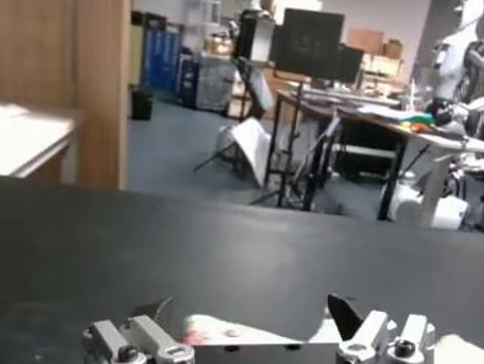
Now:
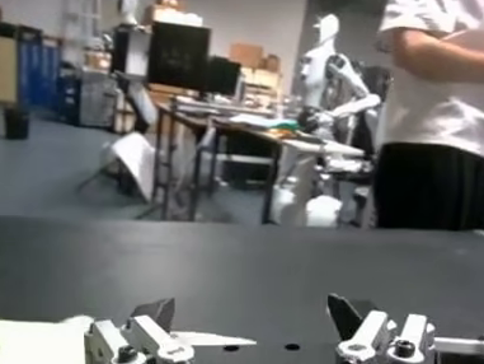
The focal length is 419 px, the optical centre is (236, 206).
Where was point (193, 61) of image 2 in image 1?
[324, 48]
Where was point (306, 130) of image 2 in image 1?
[438, 124]
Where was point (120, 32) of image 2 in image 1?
[246, 18]
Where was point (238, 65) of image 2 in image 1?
[361, 52]
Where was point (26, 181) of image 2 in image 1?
[149, 159]
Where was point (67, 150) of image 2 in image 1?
[185, 132]
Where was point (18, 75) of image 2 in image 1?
[142, 60]
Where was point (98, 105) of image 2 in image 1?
[214, 89]
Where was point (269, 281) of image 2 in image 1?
[455, 288]
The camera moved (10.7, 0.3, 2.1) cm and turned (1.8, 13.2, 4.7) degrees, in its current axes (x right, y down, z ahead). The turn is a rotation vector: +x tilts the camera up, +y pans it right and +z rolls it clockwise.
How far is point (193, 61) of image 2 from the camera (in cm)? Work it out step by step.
In image 1: (324, 48)
Lens distortion: small
Corrected for the turn = (324, 48) rotated by (-1.8, -13.2, -4.7) degrees = (214, 63)
Shift in x = 214 - 193 = 21 px
Pixels from centre = 214 - 236 = -22 px
Depth = (focal length * move right - pixels from centre * move ahead) / shift = (419 * 10.7 - (-22) * 2.1) / 21 = (4483.3 - (-46.2)) / 21 = 4529.5 / 21 = 215.7 cm
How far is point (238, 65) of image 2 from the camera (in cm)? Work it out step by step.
In image 1: (361, 52)
Lens distortion: small
Corrected for the turn = (361, 52) rotated by (-1.8, -13.2, -4.7) degrees = (249, 67)
Shift in x = 249 - 238 = 11 px
Pixels from centre = 249 - 236 = 13 px
Depth = (focal length * move right - pixels from centre * move ahead) / shift = (419 * 10.7 - 13 * 2.1) / 11 = (4483.3 - 27.3) / 11 = 4456 / 11 = 405.1 cm
